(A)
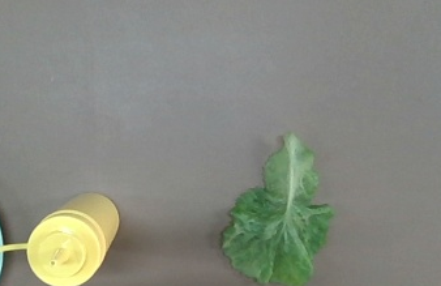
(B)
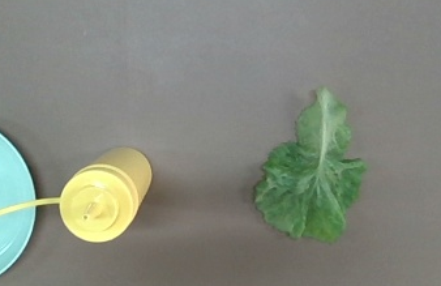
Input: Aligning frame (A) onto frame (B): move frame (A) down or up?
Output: up
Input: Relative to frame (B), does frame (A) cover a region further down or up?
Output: up
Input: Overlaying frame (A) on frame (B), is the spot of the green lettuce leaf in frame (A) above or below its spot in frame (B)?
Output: below
